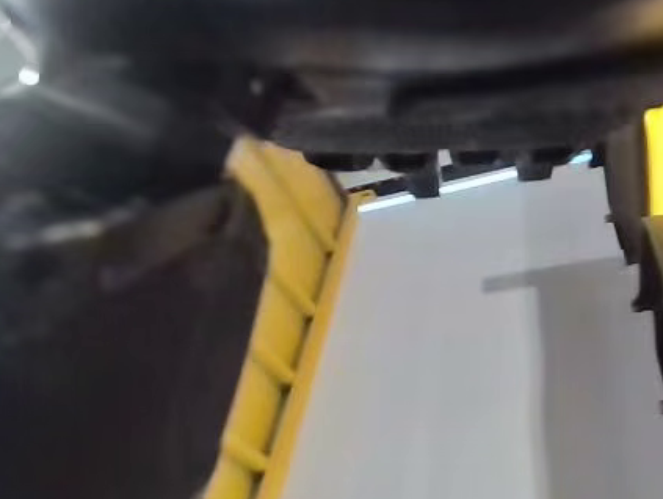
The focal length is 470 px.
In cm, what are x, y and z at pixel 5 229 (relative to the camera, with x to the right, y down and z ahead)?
(-2.8, -0.2, 4.5)

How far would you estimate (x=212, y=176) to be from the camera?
0.191ft

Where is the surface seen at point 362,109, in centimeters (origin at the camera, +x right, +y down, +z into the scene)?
(0.4, -1.8, 6.1)

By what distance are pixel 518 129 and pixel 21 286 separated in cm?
6.1

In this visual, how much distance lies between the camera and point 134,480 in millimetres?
61

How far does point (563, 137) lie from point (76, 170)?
6.1cm

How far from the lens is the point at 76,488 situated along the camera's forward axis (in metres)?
0.06

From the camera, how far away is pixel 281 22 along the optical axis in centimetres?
5.3

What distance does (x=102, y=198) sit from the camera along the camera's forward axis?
0.05 m

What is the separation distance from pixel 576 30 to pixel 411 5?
19 mm

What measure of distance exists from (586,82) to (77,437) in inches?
2.79

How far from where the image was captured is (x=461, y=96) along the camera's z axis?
0.06m

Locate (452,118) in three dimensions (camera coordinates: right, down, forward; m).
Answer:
(0.016, -0.017, 0.062)

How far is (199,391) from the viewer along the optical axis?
6.6 cm

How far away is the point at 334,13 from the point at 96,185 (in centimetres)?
3.0

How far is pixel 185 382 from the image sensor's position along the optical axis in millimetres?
63

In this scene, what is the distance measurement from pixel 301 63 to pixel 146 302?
0.105 ft

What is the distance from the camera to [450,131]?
0.07 metres
